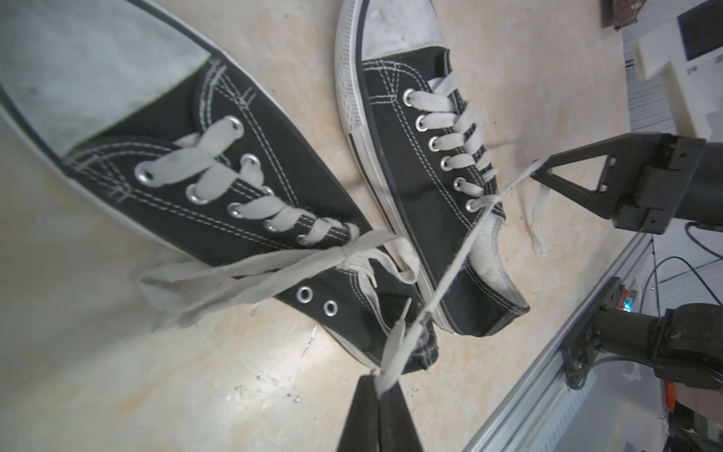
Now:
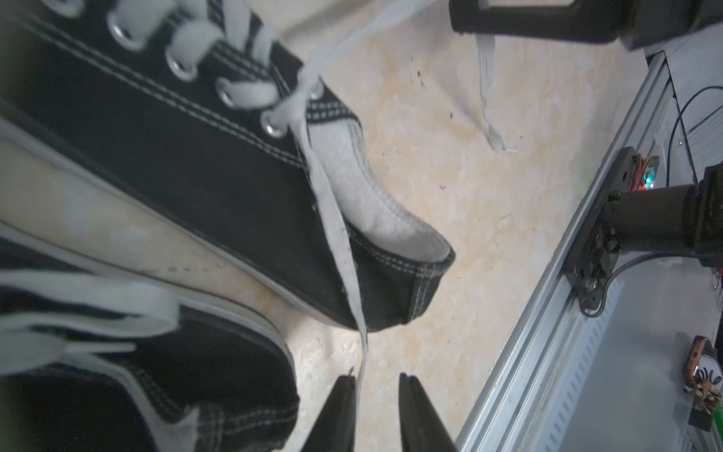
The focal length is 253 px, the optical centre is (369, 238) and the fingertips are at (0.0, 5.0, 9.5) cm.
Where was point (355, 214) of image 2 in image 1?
[478, 263]
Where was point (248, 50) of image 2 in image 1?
[482, 173]
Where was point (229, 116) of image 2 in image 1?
[452, 194]
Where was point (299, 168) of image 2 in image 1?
[467, 228]
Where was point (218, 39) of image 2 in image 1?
[473, 165]
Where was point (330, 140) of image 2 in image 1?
[485, 221]
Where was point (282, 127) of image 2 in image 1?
[476, 208]
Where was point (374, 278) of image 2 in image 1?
[474, 302]
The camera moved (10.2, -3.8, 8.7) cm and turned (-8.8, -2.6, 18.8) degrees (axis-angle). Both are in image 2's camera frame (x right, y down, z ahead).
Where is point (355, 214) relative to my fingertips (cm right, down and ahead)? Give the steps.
Match in image 1: (478, 263)
Lens distortion: small
Without the rotation = (478, 263) rotated by (8.8, 2.6, -18.8) degrees = (489, 185)
Disparity in x = 489 - 355 = 134 px
Pixels from centre = 489 - 369 = 120 px
Depth = (focal length * move right - pixels from centre * move ahead) / disparity = (253 * 10.2 - 120 * 8.7) / 134 = (2580.6 - 1044) / 134 = 1536.6 / 134 = 11.5 cm
Right of the camera = (x - centre x) * depth / focal length = (355 - 369) * 11.5 / 253 = -0.6 cm
Down from the camera = (y - centre y) * depth / focal length = (214 - 238) * 11.5 / 253 = -1.1 cm
From the fingertips = (right, down, depth) - fingertips = (-0.6, -1.1, 11.5) - (0.0, 5.0, 9.5) = (-0.6, -6.1, 2.0) cm
Between the fingers? no
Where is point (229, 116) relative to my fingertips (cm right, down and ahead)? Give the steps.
Match in image 1: (452, 194)
Lens distortion: small
Without the rotation = (452, 194) rotated by (8.8, 2.6, -18.8) degrees = (443, 124)
Disparity in x = 443 - 229 = 214 px
Pixels from centre = 443 - 369 = 74 px
Depth = (focal length * move right - pixels from centre * move ahead) / disparity = (253 * 10.2 - 74 * 8.7) / 214 = (2580.6 - 643.8) / 214 = 1936.8 / 214 = 9.1 cm
Right of the camera: about -5.1 cm
Down from the camera: about -4.1 cm
From the fingertips = (right, down, depth) - fingertips = (-5.1, -4.1, 9.1) - (0.0, 5.0, 9.5) = (-5.1, -9.1, -0.4) cm
Between the fingers? no
